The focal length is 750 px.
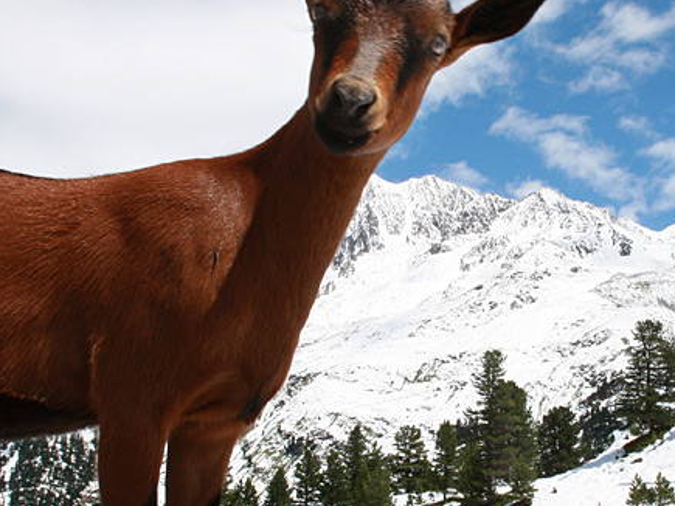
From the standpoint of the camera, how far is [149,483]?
324 cm

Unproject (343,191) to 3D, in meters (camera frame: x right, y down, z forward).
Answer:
(0.04, -0.30, 3.77)

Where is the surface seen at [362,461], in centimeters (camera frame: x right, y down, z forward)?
(237, 1965, 7016)

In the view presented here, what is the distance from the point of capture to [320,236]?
3.74m

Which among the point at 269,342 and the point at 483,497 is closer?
the point at 269,342

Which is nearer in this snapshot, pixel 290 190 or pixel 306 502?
pixel 290 190

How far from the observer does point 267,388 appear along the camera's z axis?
11.9 ft

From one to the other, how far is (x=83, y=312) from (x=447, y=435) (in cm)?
6432

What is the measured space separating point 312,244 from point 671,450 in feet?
162

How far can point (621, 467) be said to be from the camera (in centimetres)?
4607

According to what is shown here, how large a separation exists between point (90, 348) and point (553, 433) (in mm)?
74586

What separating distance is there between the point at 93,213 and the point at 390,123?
1.54 metres

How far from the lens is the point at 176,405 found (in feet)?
11.0

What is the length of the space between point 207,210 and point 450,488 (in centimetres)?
6163

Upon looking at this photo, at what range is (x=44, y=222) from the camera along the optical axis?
3.88 metres

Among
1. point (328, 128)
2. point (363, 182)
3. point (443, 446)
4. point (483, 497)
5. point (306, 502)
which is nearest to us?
point (328, 128)

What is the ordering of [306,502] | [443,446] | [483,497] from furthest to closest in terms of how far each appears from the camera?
[306,502] → [443,446] → [483,497]

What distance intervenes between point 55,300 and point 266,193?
1.09 m

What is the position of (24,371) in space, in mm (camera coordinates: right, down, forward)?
(-1362, 530, 3500)

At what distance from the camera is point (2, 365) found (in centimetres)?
350

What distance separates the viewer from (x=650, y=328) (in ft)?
204

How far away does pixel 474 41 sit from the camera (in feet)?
13.0

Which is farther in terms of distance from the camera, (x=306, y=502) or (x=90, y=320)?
(x=306, y=502)
